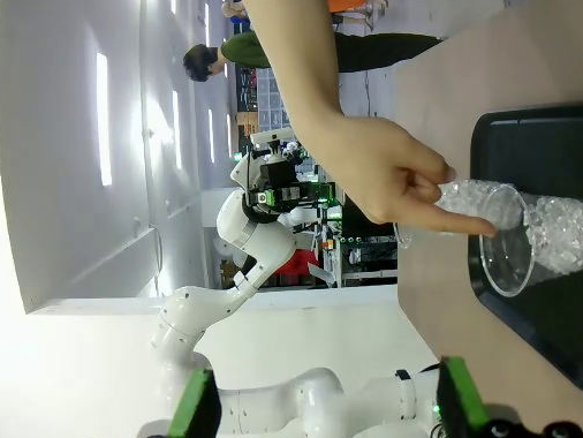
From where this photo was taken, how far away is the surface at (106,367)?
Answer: Approximately 1.479 m.
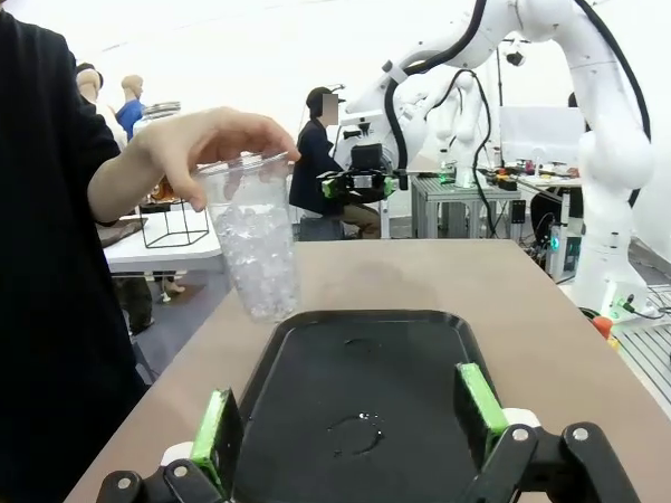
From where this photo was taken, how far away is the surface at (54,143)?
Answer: Approximately 0.404 m.
